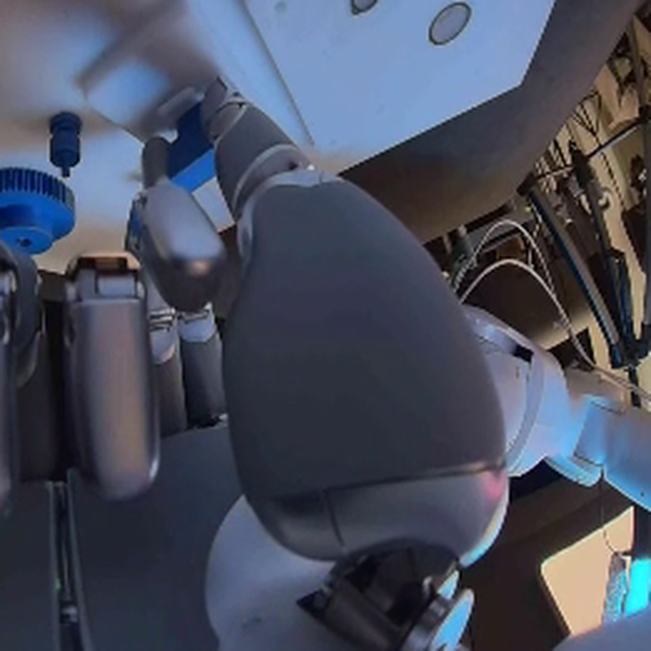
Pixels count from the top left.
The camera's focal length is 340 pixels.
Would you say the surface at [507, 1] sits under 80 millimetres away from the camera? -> No.
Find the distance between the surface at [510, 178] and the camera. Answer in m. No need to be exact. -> 0.44
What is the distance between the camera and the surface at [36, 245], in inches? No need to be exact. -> 5
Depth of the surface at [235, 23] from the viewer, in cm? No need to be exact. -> 9
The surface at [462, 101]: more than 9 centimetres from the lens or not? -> Yes.
